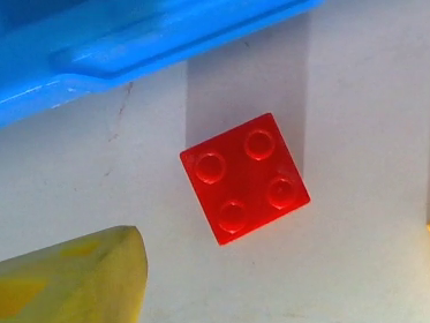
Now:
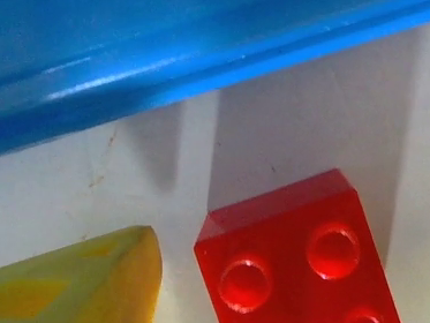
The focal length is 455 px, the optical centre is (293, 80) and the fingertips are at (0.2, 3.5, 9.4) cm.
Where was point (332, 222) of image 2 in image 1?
[257, 128]
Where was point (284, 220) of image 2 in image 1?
[230, 132]
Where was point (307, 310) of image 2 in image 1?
[247, 179]
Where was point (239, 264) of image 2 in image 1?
[205, 156]
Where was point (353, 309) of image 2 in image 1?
[274, 176]
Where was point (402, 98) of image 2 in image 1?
[300, 68]
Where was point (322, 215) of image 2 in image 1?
[251, 127]
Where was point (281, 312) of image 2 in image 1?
[233, 182]
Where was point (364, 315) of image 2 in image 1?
[281, 179]
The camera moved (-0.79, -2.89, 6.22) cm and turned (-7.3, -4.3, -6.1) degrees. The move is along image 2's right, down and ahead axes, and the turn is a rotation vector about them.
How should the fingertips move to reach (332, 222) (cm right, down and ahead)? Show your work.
Same point in image 1: (257, 128)
Lens distortion: small
Without the rotation = (257, 128) rotated by (7.3, 4.3, 6.1) degrees = (290, 68)
Parallax in y = 68 - 222 = -154 px
Pixels from centre = 68 - 80 = -12 px
Depth = (focal length × move down - pixels from centre × move ahead) / parallax = (455 × (-2.89) - (-12) × 6.22) / (-154) = (-1314.95 - (-74.64)) / (-154) = -1240.31 / (-154) = 8.1 cm
Right of the camera = (x - centre x) × depth / focal length = (332 - 293) × 8.1 / 455 = 0.7 cm
Down from the camera = (y - centre y) × depth / focal length = (222 - 80) × 8.1 / 455 = 2.5 cm
From the fingertips = (right, down, depth) - fingertips = (0.7, 2.5, 8.1) - (0.2, 3.5, 9.4) = (0.5, -1.0, -1.3) cm
Between the fingers? maybe
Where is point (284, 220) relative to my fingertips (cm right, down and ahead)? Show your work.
Same point in image 1: (230, 132)
Lens distortion: small
Without the rotation = (230, 132) rotated by (7.3, 4.3, 6.1) degrees = (263, 69)
Parallax in y = 69 - 220 = -151 px
Pixels from centre = 69 - 80 = -11 px
Depth = (focal length × move down - pixels from centre × move ahead) / parallax = (455 × (-2.89) - (-11) × 6.22) / (-151) = (-1314.95 - (-68.42)) / (-151) = -1246.53 / (-151) = 8.3 cm
Right of the camera = (x - centre x) × depth / focal length = (284 - 293) × 8.3 / 455 = -0.2 cm
Down from the camera = (y - centre y) × depth / focal length = (220 - 80) × 8.3 / 455 = 2.6 cm
From the fingertips = (right, down, depth) - fingertips = (-0.2, 2.6, 8.3) - (0.2, 3.5, 9.4) = (-0.4, -0.9, -1.1) cm
Between the fingers? maybe
